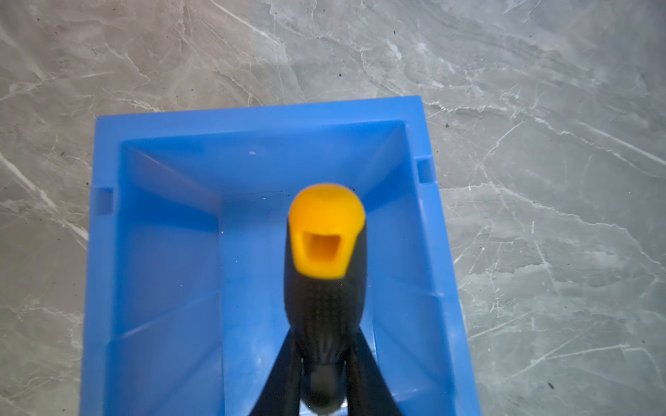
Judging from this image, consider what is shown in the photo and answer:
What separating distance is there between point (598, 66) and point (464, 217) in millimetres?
243

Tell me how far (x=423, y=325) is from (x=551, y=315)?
19.5 cm

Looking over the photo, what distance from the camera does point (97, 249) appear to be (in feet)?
0.314

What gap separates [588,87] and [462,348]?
33.9cm

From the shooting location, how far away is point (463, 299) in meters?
0.214

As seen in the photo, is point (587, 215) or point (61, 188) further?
point (587, 215)

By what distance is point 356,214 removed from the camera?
6.1 centimetres

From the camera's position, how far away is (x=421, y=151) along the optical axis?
0.112 m

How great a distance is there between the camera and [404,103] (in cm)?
11.5

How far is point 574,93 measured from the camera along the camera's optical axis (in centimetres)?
25.9

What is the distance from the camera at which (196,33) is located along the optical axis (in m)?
0.237

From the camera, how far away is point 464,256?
220 mm

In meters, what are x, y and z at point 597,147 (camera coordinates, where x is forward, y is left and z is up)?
(0.249, -0.290, 0.057)

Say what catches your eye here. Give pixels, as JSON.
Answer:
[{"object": "slim screwdriver", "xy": [326, 288]}]

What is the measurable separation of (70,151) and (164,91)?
3.77 inches

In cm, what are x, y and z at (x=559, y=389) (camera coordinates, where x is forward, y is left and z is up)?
(20.6, -20.6, -15.3)

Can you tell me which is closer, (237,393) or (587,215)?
(237,393)

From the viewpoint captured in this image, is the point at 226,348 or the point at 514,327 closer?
the point at 226,348
